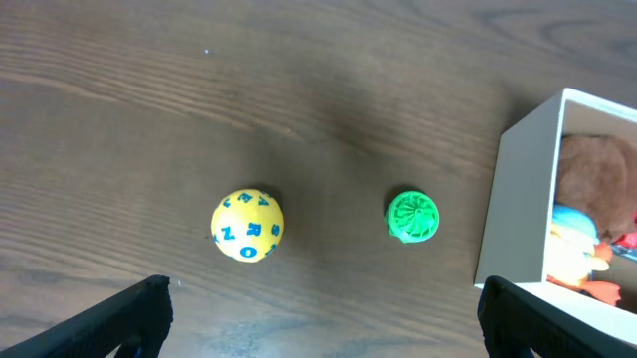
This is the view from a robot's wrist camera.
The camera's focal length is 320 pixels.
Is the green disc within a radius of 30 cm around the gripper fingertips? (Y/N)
Y

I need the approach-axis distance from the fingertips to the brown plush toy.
18.9 cm

